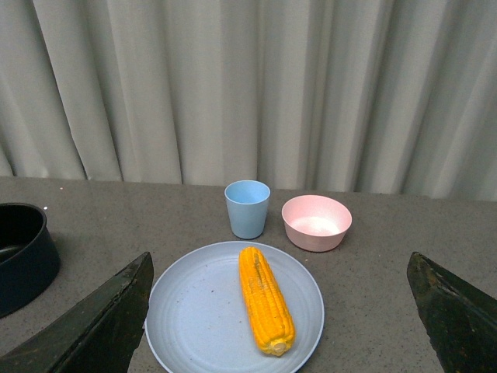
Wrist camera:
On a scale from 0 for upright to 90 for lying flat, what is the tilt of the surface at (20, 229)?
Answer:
approx. 5 degrees
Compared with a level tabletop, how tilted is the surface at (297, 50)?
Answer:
approx. 89 degrees
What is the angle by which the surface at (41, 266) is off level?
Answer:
approx. 83 degrees
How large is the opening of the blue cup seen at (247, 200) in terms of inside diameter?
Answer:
approx. 7.5 cm
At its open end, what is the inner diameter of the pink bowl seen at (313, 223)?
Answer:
approx. 11.4 cm
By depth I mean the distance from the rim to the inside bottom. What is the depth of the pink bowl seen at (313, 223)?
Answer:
approx. 4.3 cm
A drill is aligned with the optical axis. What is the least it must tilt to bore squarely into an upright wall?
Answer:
approx. 30 degrees
